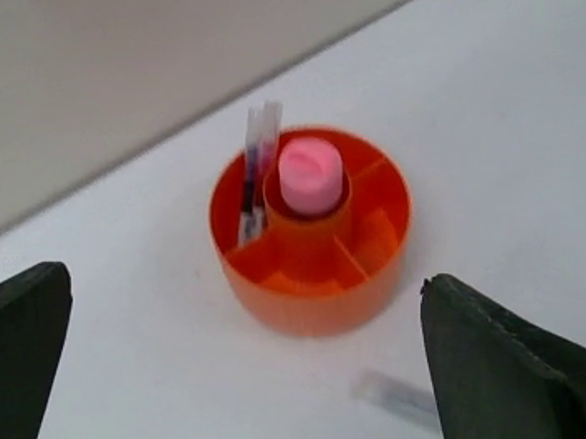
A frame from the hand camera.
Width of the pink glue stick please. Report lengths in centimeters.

4.4

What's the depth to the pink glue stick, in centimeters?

42.2

